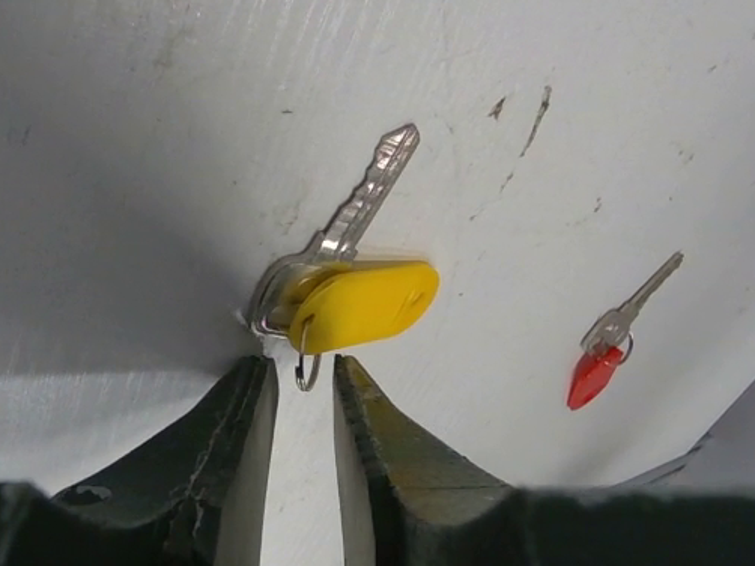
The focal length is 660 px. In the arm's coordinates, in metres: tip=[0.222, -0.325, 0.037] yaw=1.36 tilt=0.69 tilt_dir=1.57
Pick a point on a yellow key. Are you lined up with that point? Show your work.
Yellow key: at (364, 303)
Spot straight below the gripper: (298, 368)
Gap right in the image ≈ 0.008 m
Gap up in the image ≈ 0.023 m
Image right, in the arm's axes = (cos(yaw), sin(yaw)) = (cos(1.36), sin(1.36)) = (0.209, 0.978)
Image up, in the arm's axes = (-sin(yaw), cos(yaw)) = (-0.978, 0.209)
Move = gap right * image right + gap up * image up = 0.008 * (0.209, 0.978) + 0.023 * (-0.978, 0.209) = (-0.021, 0.013) m
Goal = tip + move = (0.222, -0.325) + (-0.021, 0.013) = (0.201, -0.312) m
Length of the move = sqrt((-0.021)^2 + 0.013^2) = 0.025 m
Lined up (within 0.02 m)? 0.025 >= 0.02, so no
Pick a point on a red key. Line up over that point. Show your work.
Red key: at (594, 369)
Spot straight below the gripper: (298, 368)
Gap right in the image ≈ 0.141 m
Gap up in the image ≈ -0.090 m
Image right, in the arm's axes = (cos(yaw), sin(yaw)) = (cos(1.36), sin(1.36)) = (0.209, 0.978)
Image up, in the arm's axes = (-sin(yaw), cos(yaw)) = (-0.978, 0.209)
Move = gap right * image right + gap up * image up = 0.141 * (0.209, 0.978) + (-0.090) * (-0.978, 0.209) = (0.117, 0.119) m
Goal = tip + move = (0.222, -0.325) + (0.117, 0.119) = (0.339, -0.206) m
Length of the move = sqrt(0.117^2 + 0.119^2) = 0.167 m
Lined up before moving (within 0.02 m)? 0.167 >= 0.02, so no
